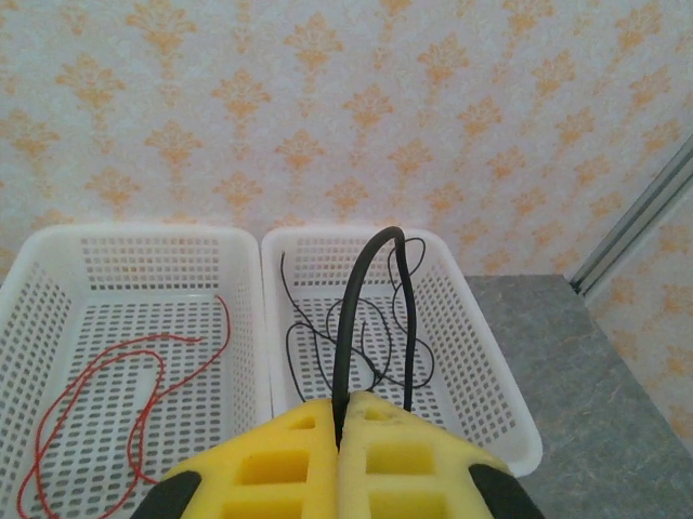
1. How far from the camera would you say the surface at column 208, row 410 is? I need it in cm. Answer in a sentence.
The z-distance from the camera to the surface at column 208, row 410 is 48.6cm.
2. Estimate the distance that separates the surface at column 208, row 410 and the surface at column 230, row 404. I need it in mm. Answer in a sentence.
The distance from the surface at column 208, row 410 to the surface at column 230, row 404 is 25mm.
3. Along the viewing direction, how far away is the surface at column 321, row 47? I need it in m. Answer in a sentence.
The camera sees the surface at column 321, row 47 at a depth of 0.427m.
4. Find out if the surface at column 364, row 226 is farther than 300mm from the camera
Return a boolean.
true
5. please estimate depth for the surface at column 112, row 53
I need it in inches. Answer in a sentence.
In this image, the depth of the surface at column 112, row 53 is roughly 15.6in.
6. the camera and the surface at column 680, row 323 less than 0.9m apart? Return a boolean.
true
